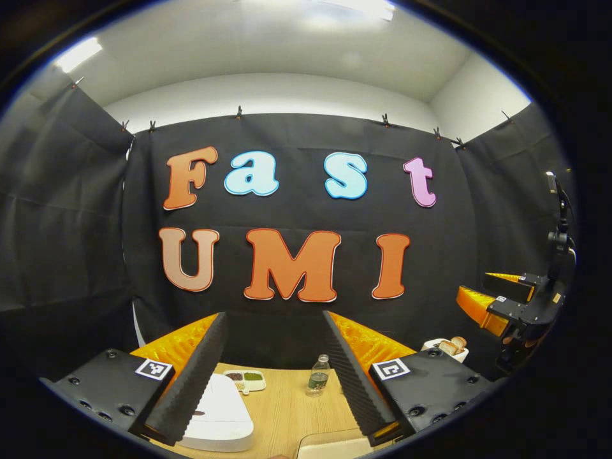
The spot at x=274, y=265 has a depth from the camera of 0.739 m.
Seen from the camera, the spot at x=384, y=95 lies at a depth of 0.959 m.
Taking depth into account, the spot at x=175, y=156 and the spot at x=396, y=320 are 1.297 m apart.
